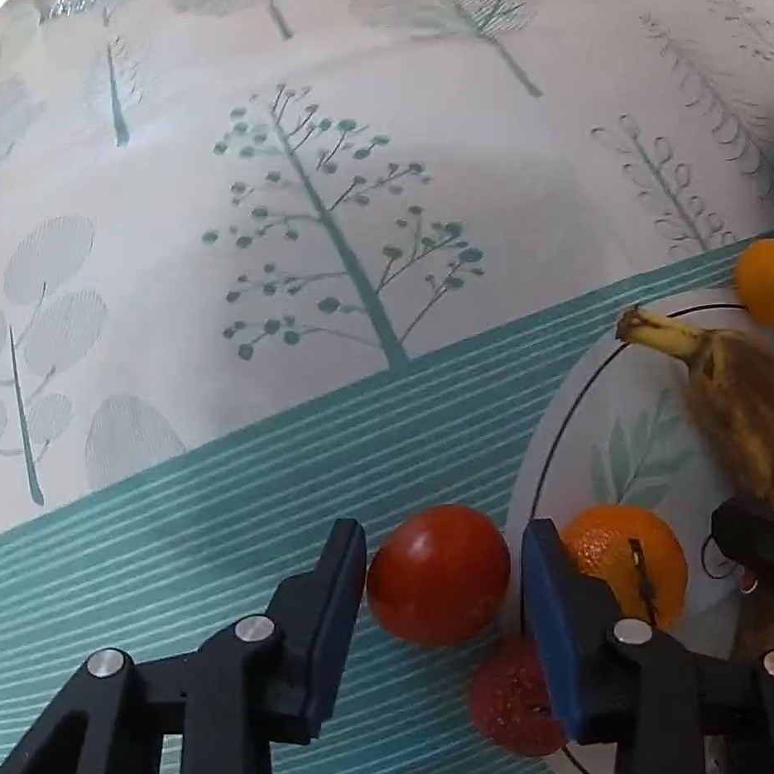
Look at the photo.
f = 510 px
Q: Which has fewer pixel columns between it and the image's left edge: the red tomato at pixel (438, 579) or the banana?
A: the red tomato
Q: When adding a border on one side to centre the banana, which side gets the border, left or right?
A: right
